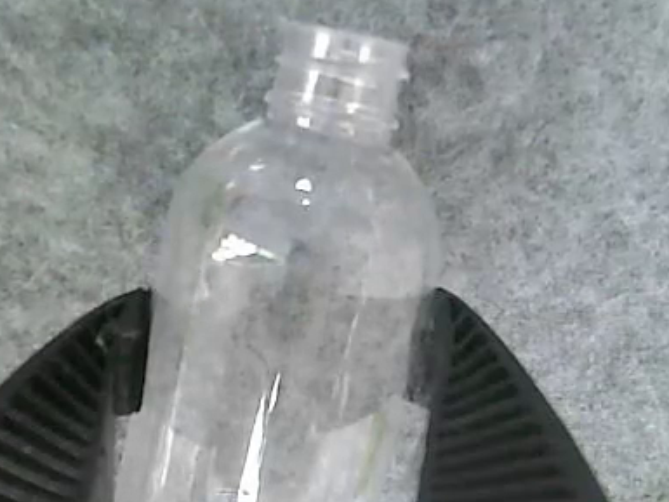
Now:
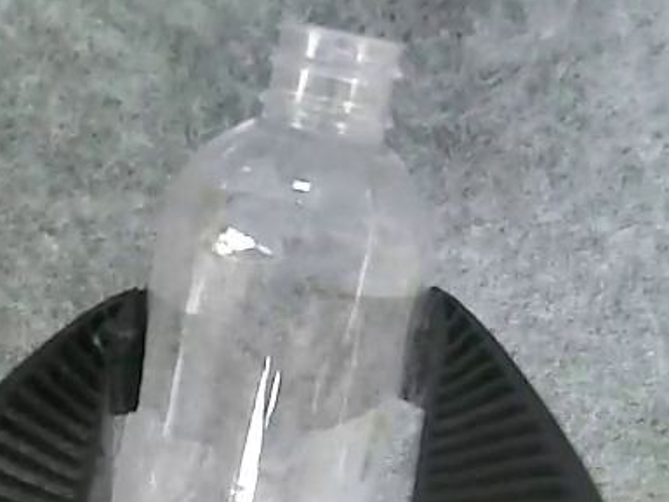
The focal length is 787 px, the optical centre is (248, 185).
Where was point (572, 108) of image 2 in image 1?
[544, 175]
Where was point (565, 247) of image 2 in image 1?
[547, 322]
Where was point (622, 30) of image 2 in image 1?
[594, 88]
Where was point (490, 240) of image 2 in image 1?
hidden
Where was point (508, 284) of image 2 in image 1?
hidden
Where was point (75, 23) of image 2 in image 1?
out of view
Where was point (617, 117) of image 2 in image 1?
[595, 181]
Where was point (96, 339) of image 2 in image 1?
on the gripper
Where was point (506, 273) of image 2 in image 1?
hidden
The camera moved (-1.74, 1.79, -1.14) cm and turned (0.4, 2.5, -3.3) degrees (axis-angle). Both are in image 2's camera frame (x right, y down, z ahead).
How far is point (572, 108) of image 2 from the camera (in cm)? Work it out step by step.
In image 1: (544, 175)
Lens distortion: small
With the camera's turn undone = (544, 175) rotated by (-0.4, -2.5, 3.3) degrees = (505, 196)
Disparity in y = 196 − 108 = 88 px
Pixels from centre = 196 − 185 = 11 px
Depth = (focal length × move down − pixels from centre × move ahead) / disparity = (787 × 1.79 − 11 × (-1.14)) / 88 = (1408.73 − (-12.54)) / 88 = 1421.27 / 88 = 16.2 cm
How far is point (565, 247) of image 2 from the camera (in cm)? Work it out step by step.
In image 1: (547, 322)
Lens distortion: small
With the camera's turn undone = (547, 322) rotated by (-0.4, -2.5, 3.3) degrees = (500, 341)
Disparity in y = 341 − 247 = 94 px
Pixels from centre = 341 − 185 = 156 px
Depth = (focal length × move down − pixels from centre × move ahead) / disparity = (787 × 1.79 − 156 × (-1.14)) / 94 = (1408.73 − (-177.84)) / 94 = 1586.57 / 94 = 16.9 cm
